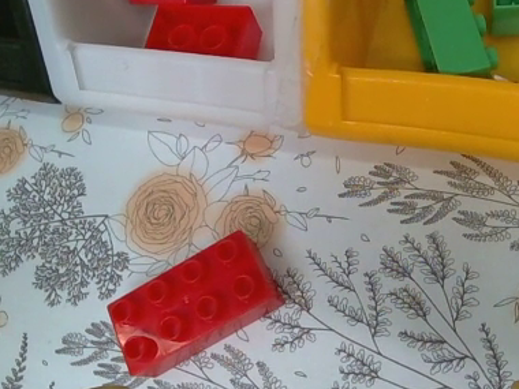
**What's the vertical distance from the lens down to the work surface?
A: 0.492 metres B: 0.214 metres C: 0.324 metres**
B

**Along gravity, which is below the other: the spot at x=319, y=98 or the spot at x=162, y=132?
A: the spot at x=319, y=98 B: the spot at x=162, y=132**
B

